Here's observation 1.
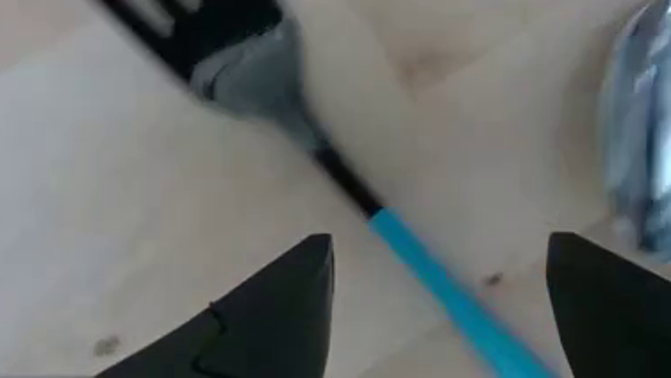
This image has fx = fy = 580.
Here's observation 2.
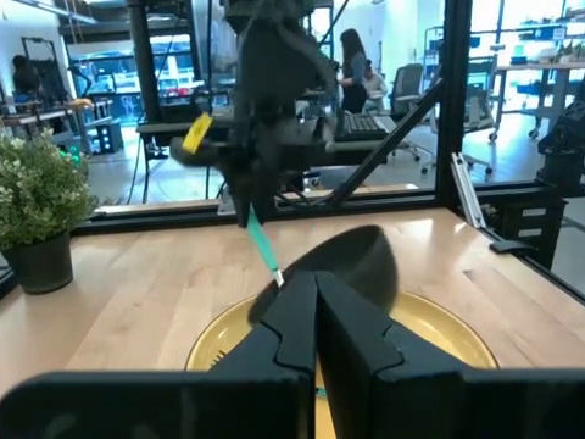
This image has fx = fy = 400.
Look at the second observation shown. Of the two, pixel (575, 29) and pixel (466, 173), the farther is pixel (575, 29).
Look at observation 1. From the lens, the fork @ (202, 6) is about 11cm away.
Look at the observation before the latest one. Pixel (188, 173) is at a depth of 12cm.
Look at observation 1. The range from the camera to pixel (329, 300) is 10cm.
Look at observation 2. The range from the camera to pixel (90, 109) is 462cm.
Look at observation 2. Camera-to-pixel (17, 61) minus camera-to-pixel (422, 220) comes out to 337cm.
